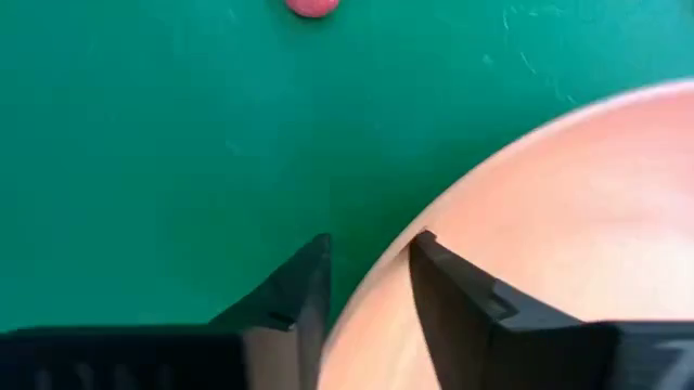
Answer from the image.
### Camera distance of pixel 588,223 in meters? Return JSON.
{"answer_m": 0.121}

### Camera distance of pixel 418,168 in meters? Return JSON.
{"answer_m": 0.127}

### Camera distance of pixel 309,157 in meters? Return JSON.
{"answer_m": 0.127}

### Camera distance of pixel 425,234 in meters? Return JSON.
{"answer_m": 0.102}

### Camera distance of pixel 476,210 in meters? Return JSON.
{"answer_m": 0.113}

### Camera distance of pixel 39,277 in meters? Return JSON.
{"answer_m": 0.130}

